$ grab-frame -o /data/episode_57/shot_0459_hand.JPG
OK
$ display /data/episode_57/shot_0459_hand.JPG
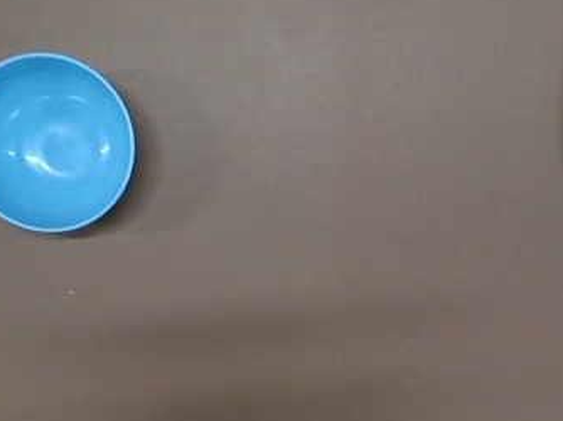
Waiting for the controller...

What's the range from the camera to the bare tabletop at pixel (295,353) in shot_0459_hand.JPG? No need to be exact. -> Around 58 centimetres.
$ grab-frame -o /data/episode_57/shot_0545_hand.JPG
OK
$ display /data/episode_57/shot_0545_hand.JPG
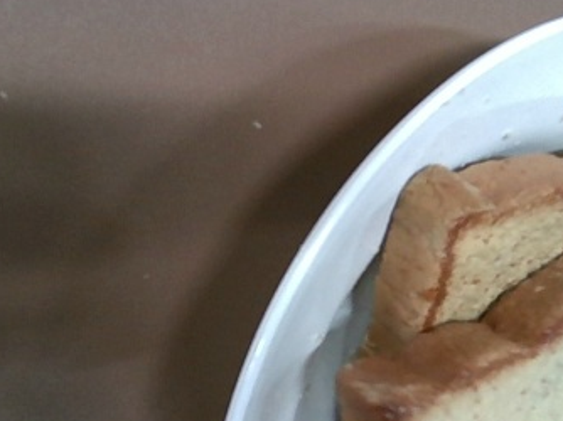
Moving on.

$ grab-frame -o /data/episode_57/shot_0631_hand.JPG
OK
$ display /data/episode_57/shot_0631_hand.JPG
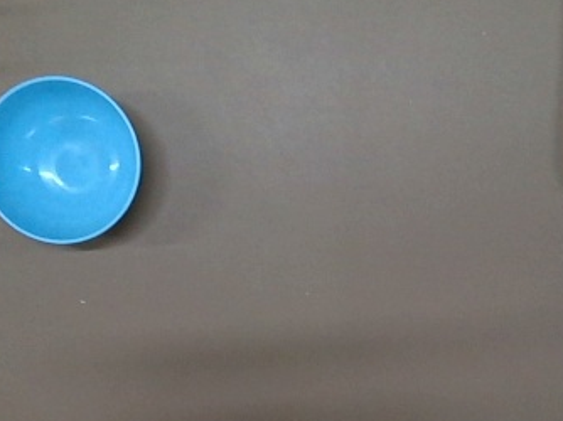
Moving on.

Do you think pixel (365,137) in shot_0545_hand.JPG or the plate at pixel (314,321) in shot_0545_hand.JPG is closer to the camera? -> The plate at pixel (314,321) in shot_0545_hand.JPG is closer.
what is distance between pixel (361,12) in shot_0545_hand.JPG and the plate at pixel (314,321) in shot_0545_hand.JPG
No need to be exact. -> Roughly 7 centimetres.
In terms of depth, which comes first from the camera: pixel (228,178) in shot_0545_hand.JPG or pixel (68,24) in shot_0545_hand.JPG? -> Pixel (68,24) in shot_0545_hand.JPG, by the look of it.
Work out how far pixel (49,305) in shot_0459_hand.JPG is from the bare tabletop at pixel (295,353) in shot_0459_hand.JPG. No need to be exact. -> Straight line: 22 centimetres.
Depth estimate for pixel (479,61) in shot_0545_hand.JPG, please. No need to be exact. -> Looks like 13 centimetres.
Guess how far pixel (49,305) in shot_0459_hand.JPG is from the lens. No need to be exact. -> Somewhere near 57 centimetres.
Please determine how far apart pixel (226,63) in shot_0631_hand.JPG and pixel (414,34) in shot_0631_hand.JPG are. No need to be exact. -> Roughly 16 centimetres.
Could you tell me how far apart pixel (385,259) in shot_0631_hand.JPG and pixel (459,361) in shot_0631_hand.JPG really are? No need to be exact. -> Around 12 centimetres.
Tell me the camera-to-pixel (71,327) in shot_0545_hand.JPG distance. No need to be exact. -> 14 centimetres.
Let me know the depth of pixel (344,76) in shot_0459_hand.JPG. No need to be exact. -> Around 56 centimetres.
